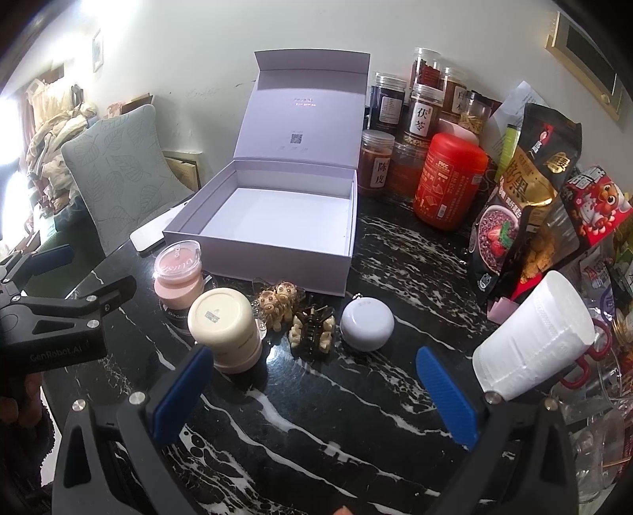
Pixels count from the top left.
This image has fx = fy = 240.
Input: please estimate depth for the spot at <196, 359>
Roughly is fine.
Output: 4 inches
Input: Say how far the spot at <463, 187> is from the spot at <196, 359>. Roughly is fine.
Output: 16 inches
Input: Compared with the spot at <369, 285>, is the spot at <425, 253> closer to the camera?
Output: No
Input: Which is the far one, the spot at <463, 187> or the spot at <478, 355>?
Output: The spot at <463, 187>
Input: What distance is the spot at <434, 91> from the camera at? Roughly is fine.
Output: 11 inches
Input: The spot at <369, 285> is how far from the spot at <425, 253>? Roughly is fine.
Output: 5 inches
